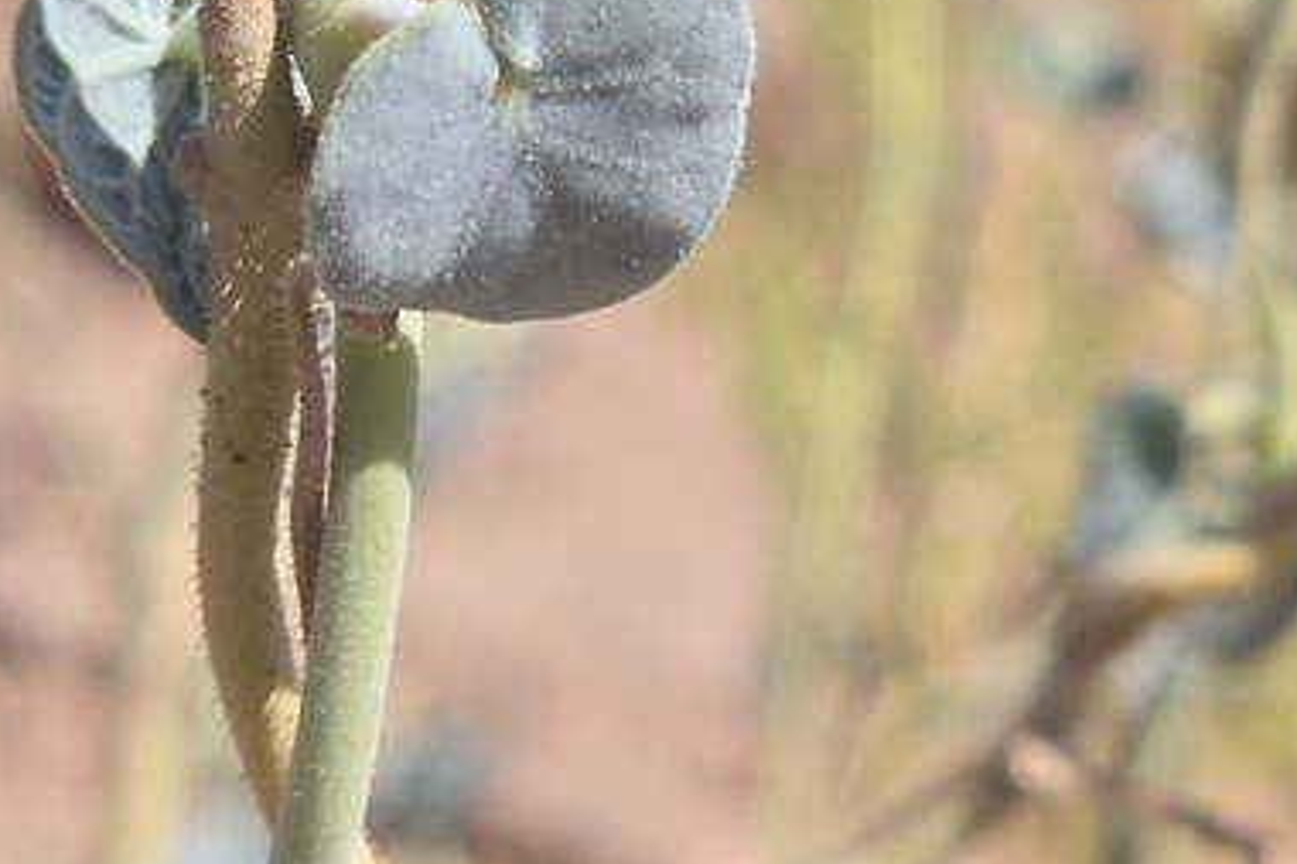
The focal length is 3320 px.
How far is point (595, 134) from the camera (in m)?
0.172
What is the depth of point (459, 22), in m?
0.169
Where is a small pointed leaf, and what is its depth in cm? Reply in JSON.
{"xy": [121, 97], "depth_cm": 19.5}
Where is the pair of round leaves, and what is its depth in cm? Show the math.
Position in the image: (424, 121)
Endpoints: (22, 107), (738, 121)
Size in pixels = sqrt((738 - 22)**2 + (121 - 107)**2) = 716 px
Real size ~ 3.7 cm
Distance from the camera = focal length * real size / size in pixels = 3320 * 3.7 / 716 = 17.2 cm
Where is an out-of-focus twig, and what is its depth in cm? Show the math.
Position in the image: (1138, 800)
Endpoints: (1008, 749), (1271, 858)
Size in pixels = sqrt((1271 - 1008)**2 + (858 - 749)**2) = 285 px
Real size ~ 2.7 cm
Distance from the camera = focal length * real size / size in pixels = 3320 * 2.7 / 285 = 31.5 cm
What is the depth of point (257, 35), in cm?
17.5
